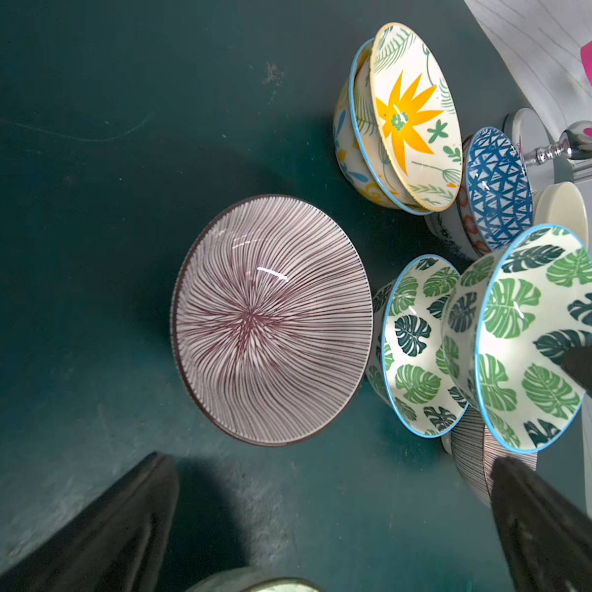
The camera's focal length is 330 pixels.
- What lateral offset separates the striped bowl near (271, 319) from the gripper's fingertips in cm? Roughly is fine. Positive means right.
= -4
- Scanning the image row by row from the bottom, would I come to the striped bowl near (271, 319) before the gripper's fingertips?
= no
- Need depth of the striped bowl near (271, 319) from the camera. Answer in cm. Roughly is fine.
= 20
